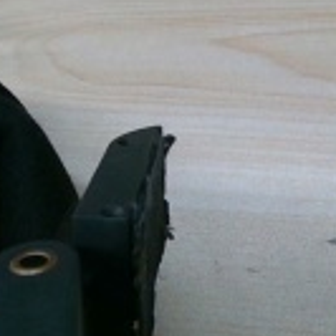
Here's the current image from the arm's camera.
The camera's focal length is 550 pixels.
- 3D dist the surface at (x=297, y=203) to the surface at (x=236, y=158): 2.5 centimetres
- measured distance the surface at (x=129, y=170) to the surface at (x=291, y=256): 8.5 centimetres
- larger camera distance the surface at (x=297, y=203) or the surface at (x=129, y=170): the surface at (x=297, y=203)
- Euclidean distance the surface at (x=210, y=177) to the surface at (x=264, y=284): 3.9 centimetres
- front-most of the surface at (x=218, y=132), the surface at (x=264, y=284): the surface at (x=264, y=284)
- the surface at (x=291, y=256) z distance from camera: 15.6 centimetres
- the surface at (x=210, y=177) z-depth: 17.5 centimetres
